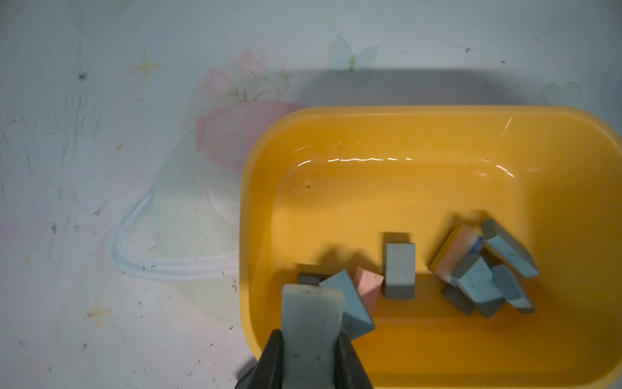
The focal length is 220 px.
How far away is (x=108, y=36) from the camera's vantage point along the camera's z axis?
20.5cm

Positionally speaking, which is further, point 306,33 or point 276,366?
point 306,33

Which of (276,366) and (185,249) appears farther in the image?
(185,249)

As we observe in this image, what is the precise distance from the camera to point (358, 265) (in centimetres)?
19.0

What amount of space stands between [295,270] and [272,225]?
1.67 inches

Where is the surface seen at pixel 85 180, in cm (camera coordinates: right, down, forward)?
(-20.4, -2.1, 20.1)

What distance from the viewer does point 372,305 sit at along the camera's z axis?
0.181m

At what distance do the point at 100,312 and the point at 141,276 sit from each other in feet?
0.157

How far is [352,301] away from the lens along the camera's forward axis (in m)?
0.164

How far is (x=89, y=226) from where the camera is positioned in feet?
0.656

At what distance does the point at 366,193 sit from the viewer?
19.1 centimetres

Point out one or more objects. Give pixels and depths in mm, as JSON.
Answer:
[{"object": "pale grey eraser", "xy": [311, 310], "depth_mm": 84}]

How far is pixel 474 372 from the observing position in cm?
14.4

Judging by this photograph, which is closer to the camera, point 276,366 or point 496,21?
point 276,366

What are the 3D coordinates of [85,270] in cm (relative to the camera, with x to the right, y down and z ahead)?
(-20.2, 5.7, 19.9)

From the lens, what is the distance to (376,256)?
190mm

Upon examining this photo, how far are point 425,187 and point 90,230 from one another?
0.306 meters

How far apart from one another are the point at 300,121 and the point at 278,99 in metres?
0.079
